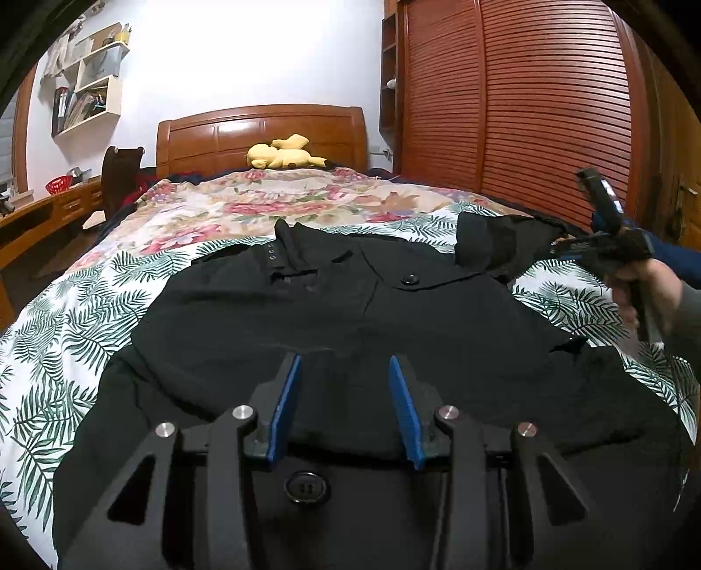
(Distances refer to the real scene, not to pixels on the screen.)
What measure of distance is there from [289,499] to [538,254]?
0.401 m

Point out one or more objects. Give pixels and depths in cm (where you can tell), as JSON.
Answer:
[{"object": "big button", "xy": [305, 487], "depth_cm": 11.5}, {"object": "desk", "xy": [44, 211]}, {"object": "yellow plush toy", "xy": [279, 153], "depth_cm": 142.8}, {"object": "large black coat", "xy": [350, 315], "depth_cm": 28.0}, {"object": "wooden headboard", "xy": [263, 128], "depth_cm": 147.7}]

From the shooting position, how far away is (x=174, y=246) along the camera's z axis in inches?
20.03

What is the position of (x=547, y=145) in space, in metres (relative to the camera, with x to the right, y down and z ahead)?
(0.693, -0.506, 0.635)

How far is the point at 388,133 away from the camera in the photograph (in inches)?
70.41

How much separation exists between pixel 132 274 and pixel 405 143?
1.625 metres

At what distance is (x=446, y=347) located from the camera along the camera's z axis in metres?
0.231

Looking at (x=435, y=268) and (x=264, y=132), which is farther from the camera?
(x=264, y=132)

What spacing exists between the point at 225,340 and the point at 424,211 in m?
0.664

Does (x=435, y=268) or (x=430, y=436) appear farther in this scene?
(x=435, y=268)

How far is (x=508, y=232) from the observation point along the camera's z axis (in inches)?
17.31

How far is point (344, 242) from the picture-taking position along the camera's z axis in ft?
1.421

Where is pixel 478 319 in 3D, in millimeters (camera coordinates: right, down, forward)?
(140, 30, 262)

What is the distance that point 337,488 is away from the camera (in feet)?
0.382

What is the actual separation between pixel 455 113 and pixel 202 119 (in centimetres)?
154.4

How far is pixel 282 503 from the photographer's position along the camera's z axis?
0.341 ft

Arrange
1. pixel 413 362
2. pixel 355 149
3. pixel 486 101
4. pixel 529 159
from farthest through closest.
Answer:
pixel 355 149 > pixel 486 101 > pixel 529 159 > pixel 413 362

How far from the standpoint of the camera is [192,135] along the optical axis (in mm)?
1324
